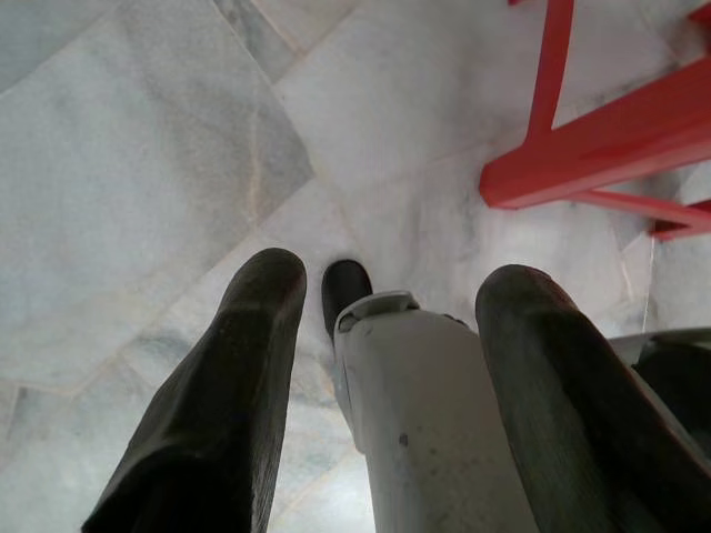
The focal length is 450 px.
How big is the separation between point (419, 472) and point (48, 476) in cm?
69.1

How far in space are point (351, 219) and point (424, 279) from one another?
136mm

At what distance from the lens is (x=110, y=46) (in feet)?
1.95

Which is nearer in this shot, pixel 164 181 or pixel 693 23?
pixel 164 181

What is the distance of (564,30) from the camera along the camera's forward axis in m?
0.52

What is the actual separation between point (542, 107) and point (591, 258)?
10.69 inches

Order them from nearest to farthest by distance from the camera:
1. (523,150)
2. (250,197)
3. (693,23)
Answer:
1. (523,150)
2. (250,197)
3. (693,23)

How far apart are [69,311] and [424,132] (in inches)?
21.23

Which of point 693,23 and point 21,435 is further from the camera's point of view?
point 693,23

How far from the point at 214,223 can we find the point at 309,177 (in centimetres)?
14.3

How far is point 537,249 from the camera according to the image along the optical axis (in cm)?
68.1

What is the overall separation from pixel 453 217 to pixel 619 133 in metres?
0.26

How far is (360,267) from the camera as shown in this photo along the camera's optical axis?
2.082ft

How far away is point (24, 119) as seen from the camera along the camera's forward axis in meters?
0.58

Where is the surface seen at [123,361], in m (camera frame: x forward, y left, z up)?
(0.610, 0.313, -0.128)

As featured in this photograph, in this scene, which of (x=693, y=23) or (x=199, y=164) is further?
(x=693, y=23)

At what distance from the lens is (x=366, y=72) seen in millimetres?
628

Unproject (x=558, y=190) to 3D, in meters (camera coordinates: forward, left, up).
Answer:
(0.532, -0.238, 0.089)

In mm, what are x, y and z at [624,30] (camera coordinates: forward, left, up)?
(686, -410, 360)

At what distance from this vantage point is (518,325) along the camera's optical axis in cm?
8.2

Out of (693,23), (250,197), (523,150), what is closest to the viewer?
(523,150)

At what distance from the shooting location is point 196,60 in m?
0.60

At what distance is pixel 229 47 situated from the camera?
607 mm
